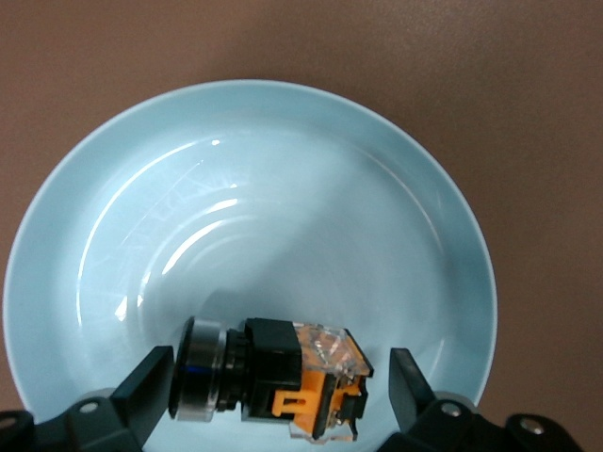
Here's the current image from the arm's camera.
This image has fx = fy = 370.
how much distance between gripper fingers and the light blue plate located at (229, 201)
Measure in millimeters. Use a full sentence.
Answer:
From the fingertips, the distance to the light blue plate located at (229, 201) comes to 79 mm.
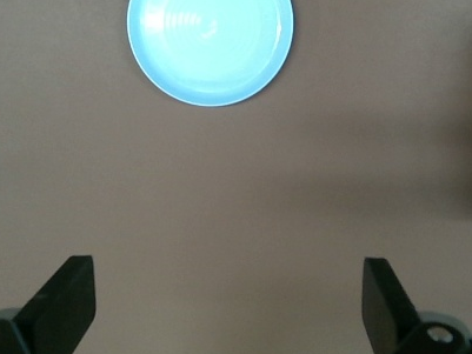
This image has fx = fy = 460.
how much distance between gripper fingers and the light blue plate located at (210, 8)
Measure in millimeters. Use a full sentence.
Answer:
From the fingertips, the distance to the light blue plate located at (210, 8) comes to 397 mm.
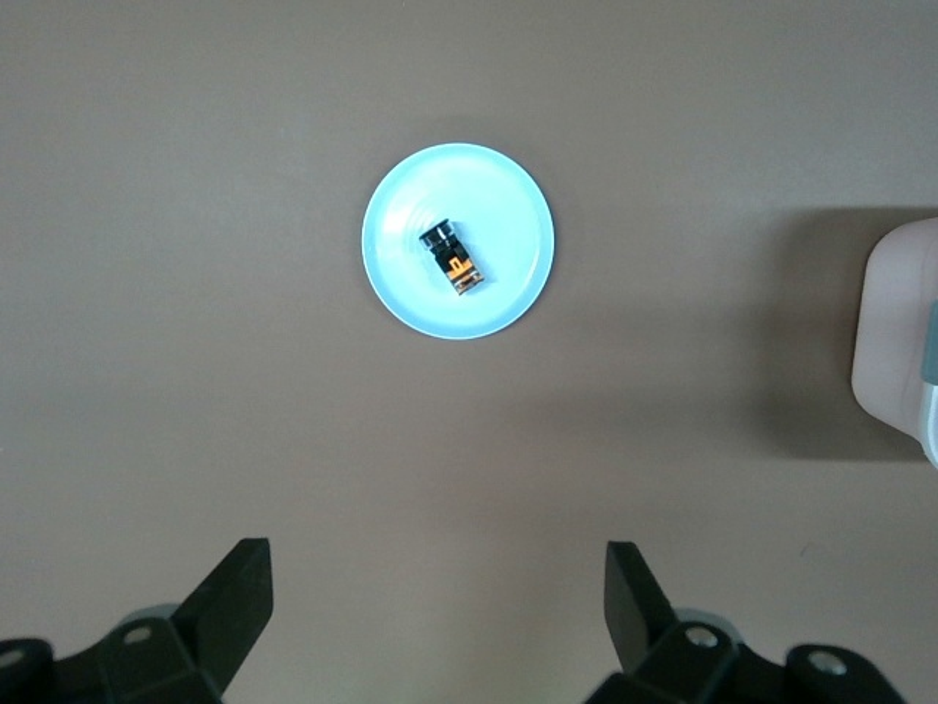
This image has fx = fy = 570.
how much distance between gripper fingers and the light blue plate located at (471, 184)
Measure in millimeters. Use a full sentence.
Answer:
From the fingertips, the distance to the light blue plate located at (471, 184) comes to 444 mm.
